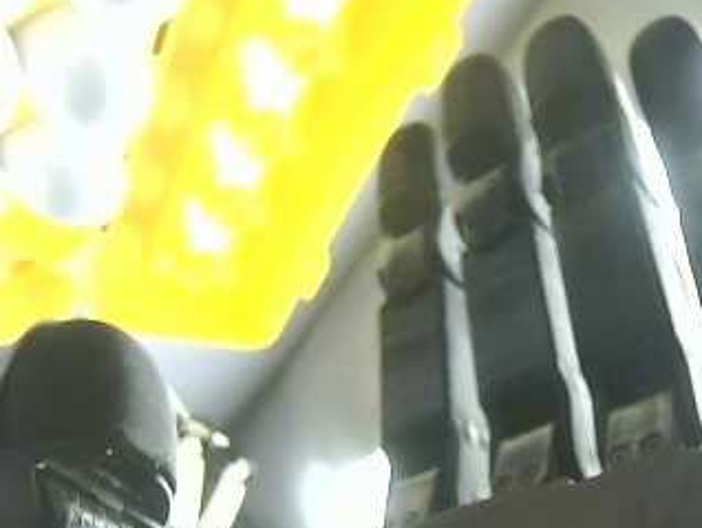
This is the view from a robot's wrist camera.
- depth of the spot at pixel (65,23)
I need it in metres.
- It's about 0.213m away.
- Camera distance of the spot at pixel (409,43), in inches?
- About 13.0in.
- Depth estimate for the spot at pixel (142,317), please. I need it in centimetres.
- It's about 35.6cm away.
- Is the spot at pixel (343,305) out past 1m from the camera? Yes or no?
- No
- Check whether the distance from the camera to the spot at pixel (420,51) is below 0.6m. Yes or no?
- Yes
